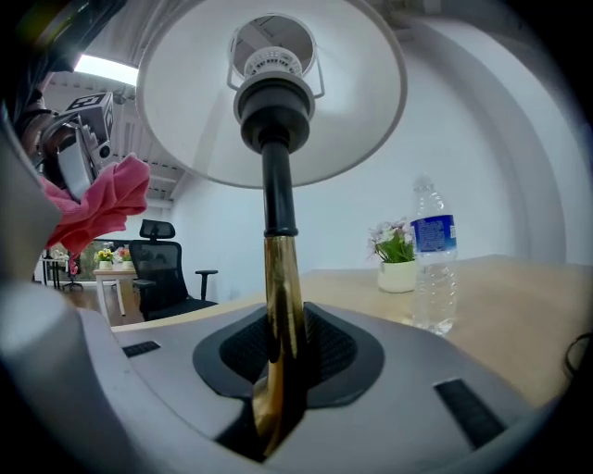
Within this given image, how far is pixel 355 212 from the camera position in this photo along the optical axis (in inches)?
28.40

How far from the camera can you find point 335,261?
766 millimetres

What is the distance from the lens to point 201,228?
5.536ft

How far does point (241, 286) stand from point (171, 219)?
3.012 meters

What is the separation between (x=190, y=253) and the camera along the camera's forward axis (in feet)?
6.156

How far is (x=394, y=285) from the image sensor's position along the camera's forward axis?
305mm

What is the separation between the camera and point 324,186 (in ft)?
2.723

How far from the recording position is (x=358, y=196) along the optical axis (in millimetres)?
716

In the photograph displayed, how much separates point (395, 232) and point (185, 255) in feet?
8.815

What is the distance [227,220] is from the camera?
4.409 feet

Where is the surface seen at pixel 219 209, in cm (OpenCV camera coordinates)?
(-83.5, -28.0, 145.5)

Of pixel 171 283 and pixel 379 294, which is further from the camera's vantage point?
pixel 171 283

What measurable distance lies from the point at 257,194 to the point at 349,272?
3.022 feet

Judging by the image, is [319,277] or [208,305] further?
[208,305]

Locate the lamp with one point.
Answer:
(185,111)

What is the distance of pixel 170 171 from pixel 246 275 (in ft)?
9.567

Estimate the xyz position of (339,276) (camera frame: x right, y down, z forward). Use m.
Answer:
(0.204, 0.185, 0.583)

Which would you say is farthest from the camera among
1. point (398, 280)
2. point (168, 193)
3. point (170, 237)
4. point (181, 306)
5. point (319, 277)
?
point (168, 193)
